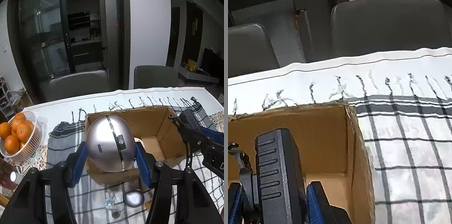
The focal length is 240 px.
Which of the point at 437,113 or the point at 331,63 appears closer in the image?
the point at 437,113

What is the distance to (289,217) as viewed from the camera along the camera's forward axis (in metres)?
0.09

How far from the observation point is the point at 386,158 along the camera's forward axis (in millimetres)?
381

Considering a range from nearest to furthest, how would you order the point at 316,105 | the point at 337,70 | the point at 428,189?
1. the point at 316,105
2. the point at 428,189
3. the point at 337,70

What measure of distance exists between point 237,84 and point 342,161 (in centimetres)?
35.9

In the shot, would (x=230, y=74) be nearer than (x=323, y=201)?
No

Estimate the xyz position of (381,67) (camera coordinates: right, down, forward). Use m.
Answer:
(0.101, -0.104, 0.555)

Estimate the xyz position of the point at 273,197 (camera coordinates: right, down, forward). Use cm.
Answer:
(-2.6, 3.6, 9.1)

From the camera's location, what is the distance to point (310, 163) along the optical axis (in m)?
0.33

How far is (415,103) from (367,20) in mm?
275

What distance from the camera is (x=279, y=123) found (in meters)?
0.27

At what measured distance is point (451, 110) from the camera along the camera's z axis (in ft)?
1.48

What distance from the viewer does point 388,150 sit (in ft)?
1.28

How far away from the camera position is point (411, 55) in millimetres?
589

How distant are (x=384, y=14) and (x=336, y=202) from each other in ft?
1.66

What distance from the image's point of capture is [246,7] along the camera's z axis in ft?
9.51

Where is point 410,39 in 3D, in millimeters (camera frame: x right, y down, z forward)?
(207, -201, 630)

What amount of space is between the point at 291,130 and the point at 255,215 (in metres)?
0.19

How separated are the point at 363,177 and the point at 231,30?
1.705 feet

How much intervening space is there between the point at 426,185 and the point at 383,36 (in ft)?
1.37

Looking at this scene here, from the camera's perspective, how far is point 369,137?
0.41 m

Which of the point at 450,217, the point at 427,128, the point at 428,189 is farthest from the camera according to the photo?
the point at 427,128

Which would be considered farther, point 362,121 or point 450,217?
point 362,121
